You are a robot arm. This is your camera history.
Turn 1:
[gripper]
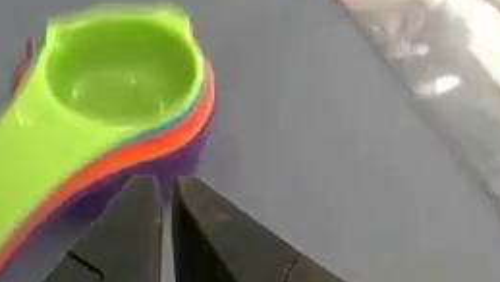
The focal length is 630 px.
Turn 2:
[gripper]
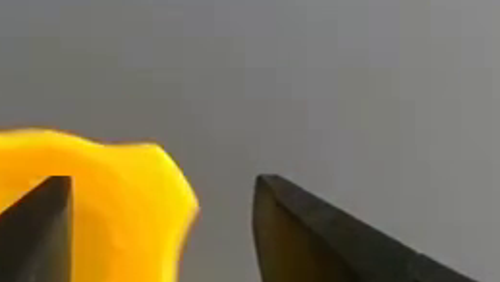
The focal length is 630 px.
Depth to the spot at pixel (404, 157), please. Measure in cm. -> 18.6 cm
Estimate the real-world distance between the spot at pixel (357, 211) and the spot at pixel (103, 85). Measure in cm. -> 7.9 cm
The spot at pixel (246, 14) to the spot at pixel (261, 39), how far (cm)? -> 0.9 cm
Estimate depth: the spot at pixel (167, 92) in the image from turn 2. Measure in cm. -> 17.8 cm
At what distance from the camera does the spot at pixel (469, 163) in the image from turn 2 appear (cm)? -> 18.8 cm
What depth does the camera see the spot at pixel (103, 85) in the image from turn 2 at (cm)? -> 17.5 cm
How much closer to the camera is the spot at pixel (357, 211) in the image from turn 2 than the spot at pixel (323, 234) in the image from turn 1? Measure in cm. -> 11.1 cm
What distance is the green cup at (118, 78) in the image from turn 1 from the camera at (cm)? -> 26.4 cm
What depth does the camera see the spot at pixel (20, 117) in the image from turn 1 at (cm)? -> 23.2 cm
